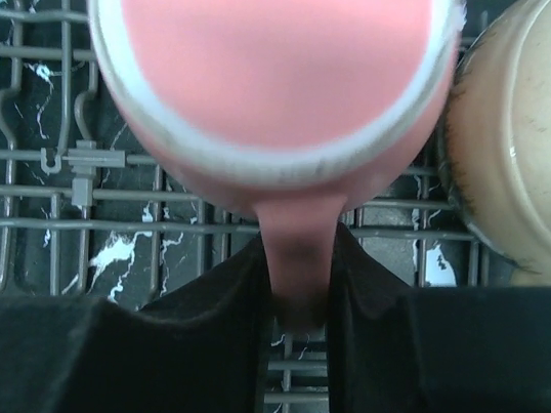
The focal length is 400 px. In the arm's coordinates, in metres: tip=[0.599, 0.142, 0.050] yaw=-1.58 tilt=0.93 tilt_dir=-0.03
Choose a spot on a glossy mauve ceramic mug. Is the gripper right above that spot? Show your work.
Glossy mauve ceramic mug: at (279, 67)
Spot straight below the gripper: (302, 229)
Gap right in the picture: about -0.005 m
Gap up in the picture: about 0.036 m
Picture right, in the arm's axes = (cos(yaw), sin(yaw)) = (cos(-1.58), sin(-1.58)) = (-0.009, -1.000)
Picture up, in the arm's axes = (-sin(yaw), cos(yaw)) = (1.000, -0.009)
Move = gap right * picture right + gap up * picture up = -0.005 * (-0.009, -1.000) + 0.036 * (1.000, -0.009) = (0.036, 0.005) m
New position = tip + move = (0.599, 0.142) + (0.036, 0.005) = (0.635, 0.147) m
Length of the move = sqrt(0.036^2 + 0.005^2) = 0.036 m
Lined up (within 0.02 m)? 0.036 >= 0.02, so no
